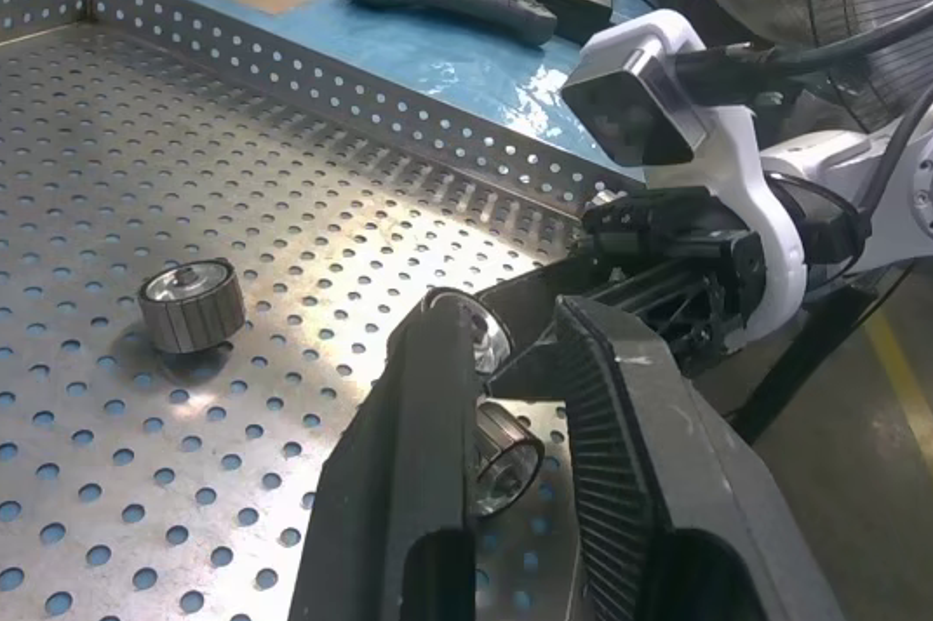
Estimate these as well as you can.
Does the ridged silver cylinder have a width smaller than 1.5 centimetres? No
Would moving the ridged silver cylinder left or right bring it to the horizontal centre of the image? Right
